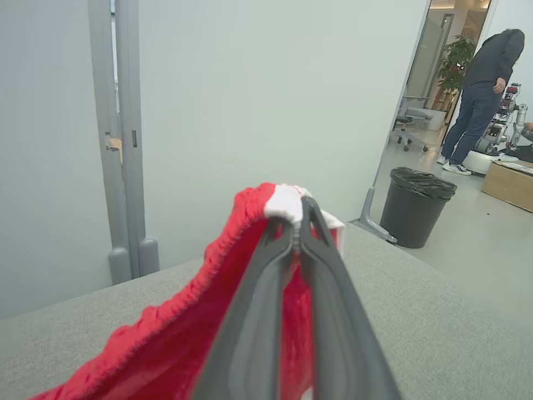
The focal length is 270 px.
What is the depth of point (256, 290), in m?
0.065
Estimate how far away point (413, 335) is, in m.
0.354
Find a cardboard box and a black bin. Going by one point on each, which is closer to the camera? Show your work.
Cardboard box: pixel (523, 185), depth: about 233.5 cm
Black bin: pixel (415, 206), depth: about 118.1 cm
Compare the depths: 118.1 < 233.5
Closer to the camera: black bin
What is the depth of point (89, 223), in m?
0.547
